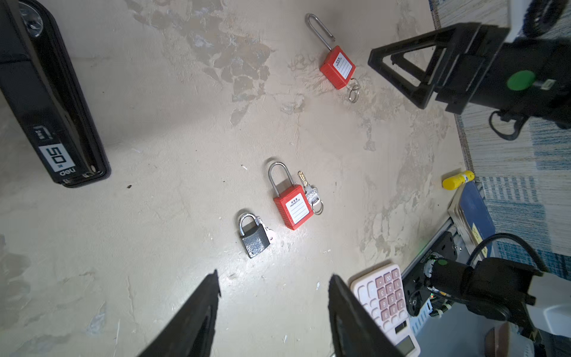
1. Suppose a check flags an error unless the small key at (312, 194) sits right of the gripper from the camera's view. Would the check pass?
yes
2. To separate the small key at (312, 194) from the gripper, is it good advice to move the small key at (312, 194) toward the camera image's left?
no
